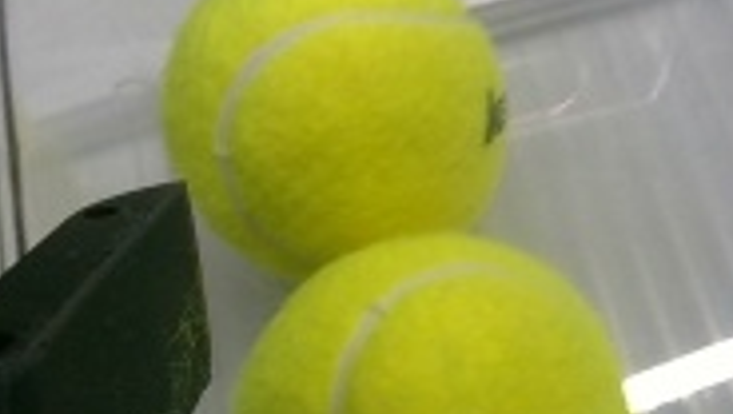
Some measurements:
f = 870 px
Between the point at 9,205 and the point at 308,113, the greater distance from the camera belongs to the point at 9,205.
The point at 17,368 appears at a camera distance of 0.072m.
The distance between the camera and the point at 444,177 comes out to 0.156m.
